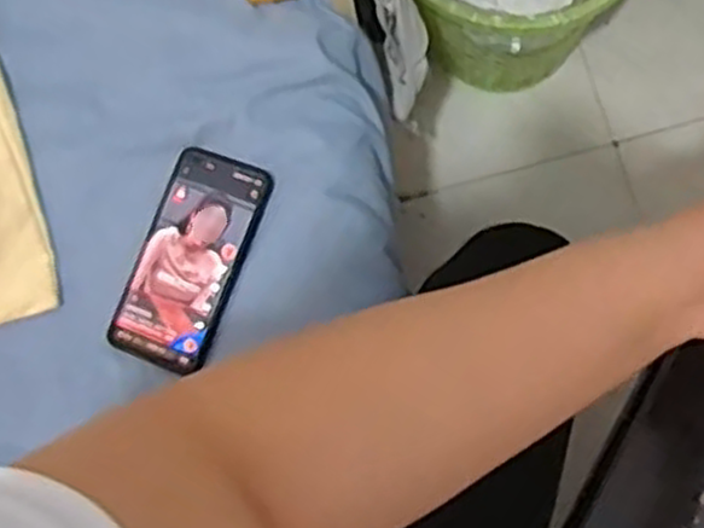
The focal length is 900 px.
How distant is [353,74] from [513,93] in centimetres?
47.2

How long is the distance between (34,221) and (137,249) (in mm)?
79

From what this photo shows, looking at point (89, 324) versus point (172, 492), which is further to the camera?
point (89, 324)

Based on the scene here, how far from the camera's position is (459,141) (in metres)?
1.103

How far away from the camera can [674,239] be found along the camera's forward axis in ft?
1.123

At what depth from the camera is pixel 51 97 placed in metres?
0.695

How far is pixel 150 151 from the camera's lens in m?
0.671

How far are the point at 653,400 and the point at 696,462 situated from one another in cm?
5.1

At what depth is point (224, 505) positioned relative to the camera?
1.014 ft

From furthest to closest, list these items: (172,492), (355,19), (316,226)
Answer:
(355,19) > (316,226) > (172,492)

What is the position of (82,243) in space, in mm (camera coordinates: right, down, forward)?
(-193, -15, 670)

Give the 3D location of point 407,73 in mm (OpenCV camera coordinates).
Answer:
(50, -167, 778)

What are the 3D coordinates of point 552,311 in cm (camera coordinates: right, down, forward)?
(7.7, 1.8, 33.7)

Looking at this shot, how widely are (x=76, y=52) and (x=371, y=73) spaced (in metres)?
0.223

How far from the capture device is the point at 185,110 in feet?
2.186

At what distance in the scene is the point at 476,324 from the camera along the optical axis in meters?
0.337

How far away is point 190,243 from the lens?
64.6 centimetres

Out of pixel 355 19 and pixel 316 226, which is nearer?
pixel 316 226

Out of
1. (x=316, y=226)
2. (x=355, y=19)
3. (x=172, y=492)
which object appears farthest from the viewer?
(x=355, y=19)

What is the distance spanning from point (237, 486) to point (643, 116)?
950mm

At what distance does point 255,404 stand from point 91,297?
0.380 m

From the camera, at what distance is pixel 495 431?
1.149ft

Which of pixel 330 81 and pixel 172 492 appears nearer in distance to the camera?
pixel 172 492
